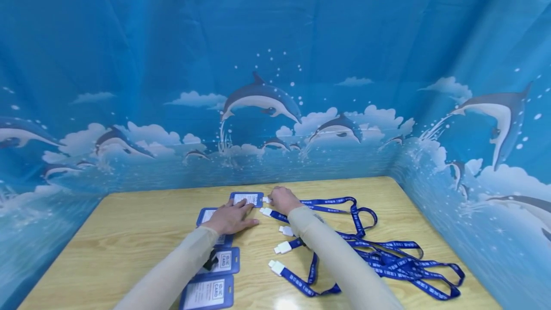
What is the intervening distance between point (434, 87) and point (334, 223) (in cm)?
46.3

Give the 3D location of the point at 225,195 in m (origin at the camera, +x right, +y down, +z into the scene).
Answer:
(-0.169, 0.148, 0.690)

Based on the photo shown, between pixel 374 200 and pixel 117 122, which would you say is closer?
pixel 117 122

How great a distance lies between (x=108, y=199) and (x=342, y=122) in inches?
30.06

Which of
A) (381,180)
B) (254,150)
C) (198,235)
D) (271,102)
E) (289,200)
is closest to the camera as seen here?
(198,235)

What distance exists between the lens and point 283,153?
0.605 meters

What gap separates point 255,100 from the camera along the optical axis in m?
0.473

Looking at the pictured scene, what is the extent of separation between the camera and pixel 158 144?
53.5 centimetres

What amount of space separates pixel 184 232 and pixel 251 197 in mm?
218

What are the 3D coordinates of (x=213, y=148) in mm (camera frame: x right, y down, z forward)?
(-175, -21, 569)

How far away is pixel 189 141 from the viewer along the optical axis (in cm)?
53.9

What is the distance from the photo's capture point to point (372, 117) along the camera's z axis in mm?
542

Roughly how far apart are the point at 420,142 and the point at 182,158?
0.699 meters

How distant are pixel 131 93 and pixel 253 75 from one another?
0.269 metres

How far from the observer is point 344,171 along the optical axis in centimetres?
71.6

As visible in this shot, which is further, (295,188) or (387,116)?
(295,188)

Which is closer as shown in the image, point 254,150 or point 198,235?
point 198,235

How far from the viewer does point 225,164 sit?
0.629 m

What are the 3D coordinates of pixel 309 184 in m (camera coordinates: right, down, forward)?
(0.118, 0.114, 0.728)

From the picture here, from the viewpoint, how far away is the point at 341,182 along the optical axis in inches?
29.11

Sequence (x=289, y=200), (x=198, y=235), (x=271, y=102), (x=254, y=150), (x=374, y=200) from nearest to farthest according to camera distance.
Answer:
(x=198, y=235)
(x=271, y=102)
(x=289, y=200)
(x=254, y=150)
(x=374, y=200)

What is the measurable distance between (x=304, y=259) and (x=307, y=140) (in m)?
0.341

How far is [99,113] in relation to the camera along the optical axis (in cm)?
48.9
